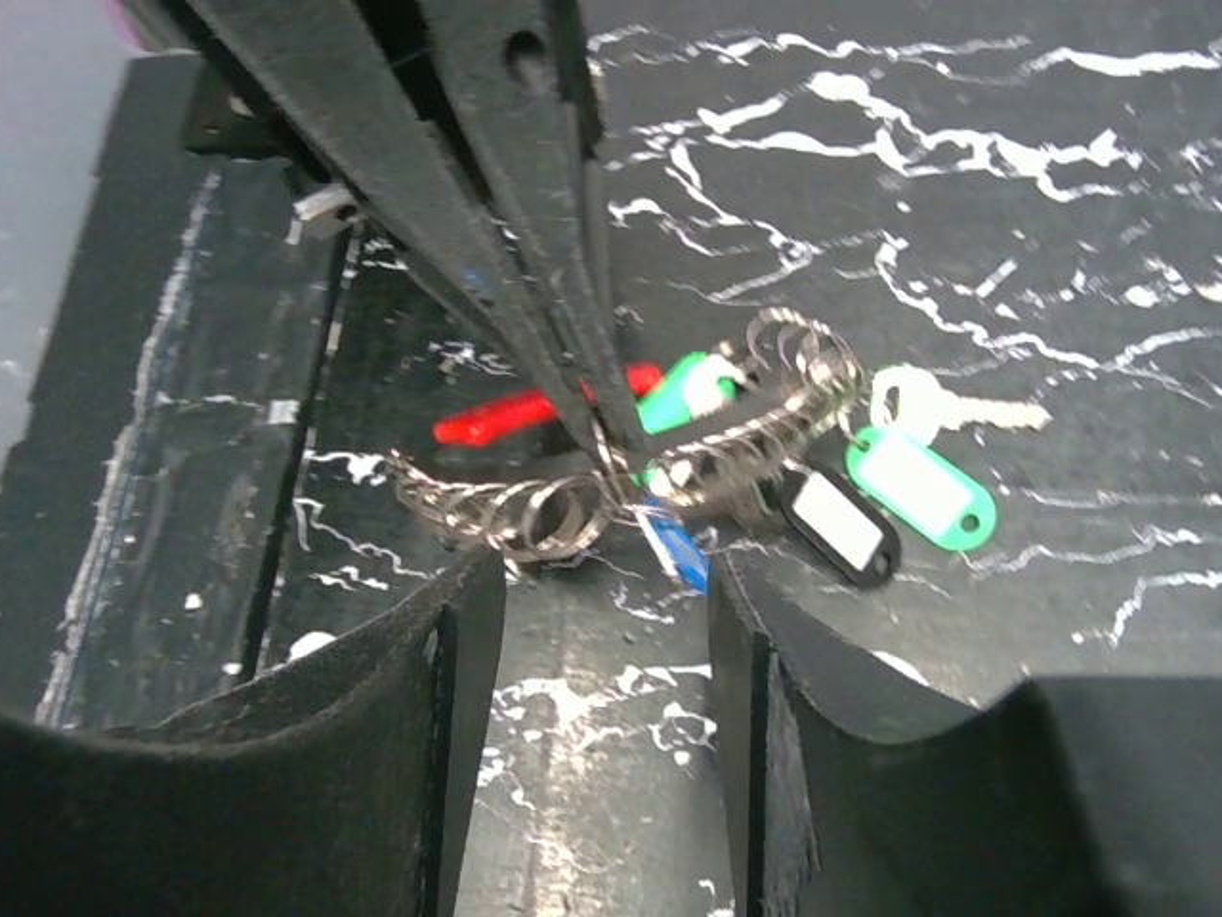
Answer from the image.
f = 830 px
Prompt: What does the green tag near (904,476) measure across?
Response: 2.2 centimeters

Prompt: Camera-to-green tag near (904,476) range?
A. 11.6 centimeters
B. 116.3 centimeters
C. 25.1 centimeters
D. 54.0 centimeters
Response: C

